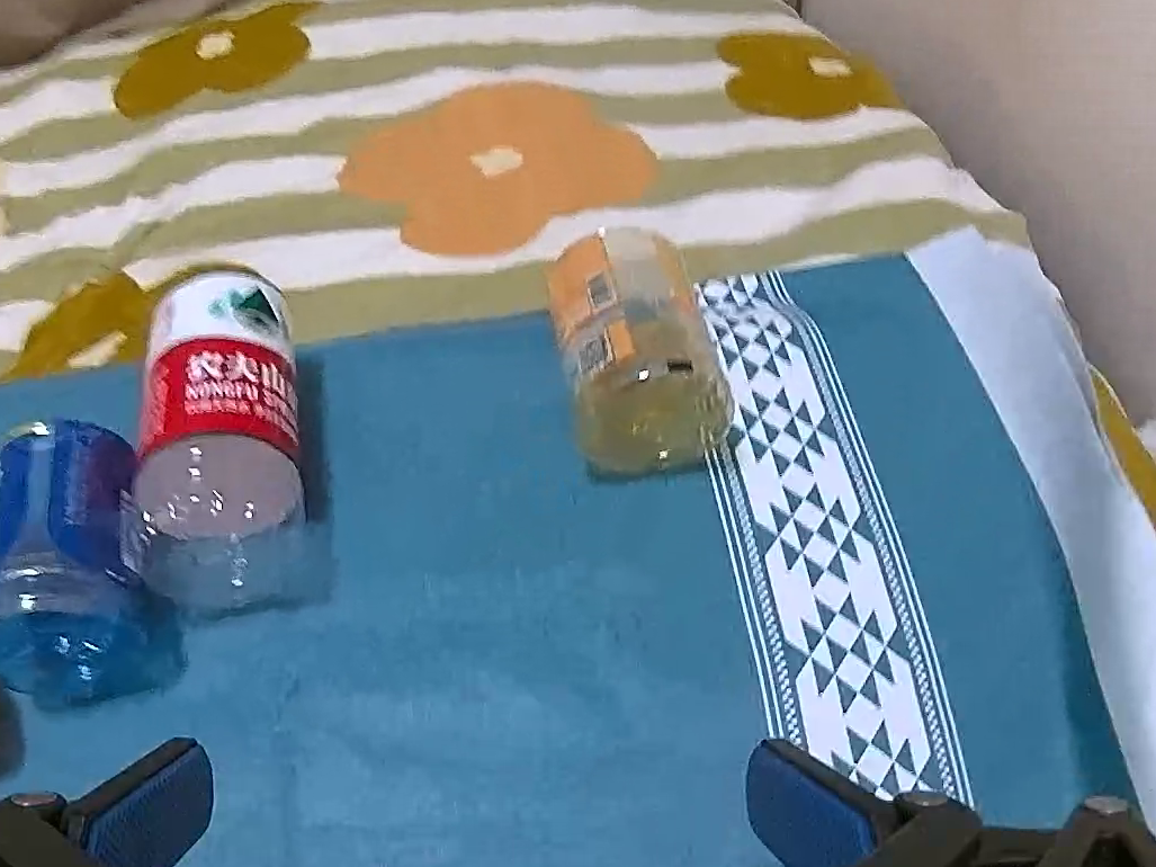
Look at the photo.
Do you see a blue cloth anywhere? (Y/N) Y
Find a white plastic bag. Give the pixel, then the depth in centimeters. can't see any white plastic bag
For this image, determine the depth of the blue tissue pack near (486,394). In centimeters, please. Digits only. blue tissue pack not visible
